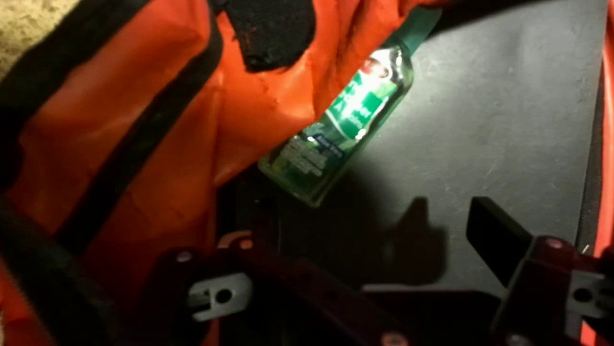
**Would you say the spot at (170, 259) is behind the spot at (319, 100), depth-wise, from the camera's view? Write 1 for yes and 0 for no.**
0

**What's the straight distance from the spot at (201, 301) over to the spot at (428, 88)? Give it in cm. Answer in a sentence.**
A string stretched from the spot at (201, 301) to the spot at (428, 88) would measure 15.7 cm.

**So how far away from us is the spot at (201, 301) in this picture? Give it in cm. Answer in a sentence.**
The distance from the camera to the spot at (201, 301) comes out to 10.9 cm.

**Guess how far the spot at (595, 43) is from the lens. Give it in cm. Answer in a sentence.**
The spot at (595, 43) sits 19.8 cm from the camera.

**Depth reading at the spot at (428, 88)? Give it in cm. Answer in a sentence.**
The camera sees the spot at (428, 88) at a depth of 19.4 cm.

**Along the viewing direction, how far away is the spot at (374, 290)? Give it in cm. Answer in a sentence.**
From the viewpoint of this photo, the spot at (374, 290) is 20.6 cm away.

